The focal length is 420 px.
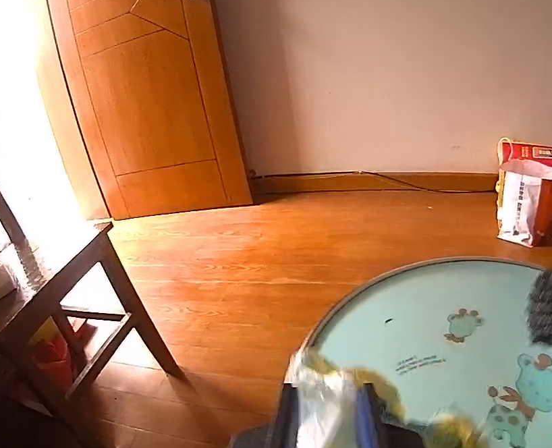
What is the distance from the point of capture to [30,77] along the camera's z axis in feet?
5.960

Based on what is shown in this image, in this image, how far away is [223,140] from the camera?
172.6cm

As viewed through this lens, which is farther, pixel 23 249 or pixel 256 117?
pixel 256 117

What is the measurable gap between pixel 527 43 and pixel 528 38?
2.3 cm

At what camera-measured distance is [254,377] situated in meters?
1.002

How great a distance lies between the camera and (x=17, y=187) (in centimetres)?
283.4

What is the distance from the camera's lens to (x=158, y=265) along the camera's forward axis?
1.585 meters

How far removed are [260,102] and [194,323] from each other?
97.1cm

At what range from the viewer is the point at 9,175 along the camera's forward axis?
9.144ft

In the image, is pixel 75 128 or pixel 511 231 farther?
pixel 75 128

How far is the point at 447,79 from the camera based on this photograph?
146.5 cm

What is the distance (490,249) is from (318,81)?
92.8 cm

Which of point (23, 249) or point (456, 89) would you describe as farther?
point (456, 89)

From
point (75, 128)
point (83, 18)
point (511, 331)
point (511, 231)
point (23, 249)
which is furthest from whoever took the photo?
point (75, 128)

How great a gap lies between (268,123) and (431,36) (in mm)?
766

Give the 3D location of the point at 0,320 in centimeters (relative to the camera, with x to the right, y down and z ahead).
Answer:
(-52.1, 15.1, 63.9)

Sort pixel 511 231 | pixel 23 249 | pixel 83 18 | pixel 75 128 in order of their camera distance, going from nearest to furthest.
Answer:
pixel 23 249
pixel 511 231
pixel 83 18
pixel 75 128

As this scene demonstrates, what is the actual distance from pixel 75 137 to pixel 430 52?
1653 mm

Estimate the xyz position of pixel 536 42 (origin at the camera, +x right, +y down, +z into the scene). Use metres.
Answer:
(0.950, -0.750, 1.264)

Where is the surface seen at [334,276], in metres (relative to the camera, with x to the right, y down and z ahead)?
(0.184, 0.164, 1.302)

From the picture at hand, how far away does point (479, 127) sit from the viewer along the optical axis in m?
1.514

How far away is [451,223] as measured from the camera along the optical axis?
4.713ft

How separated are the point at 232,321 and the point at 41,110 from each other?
62.20 inches
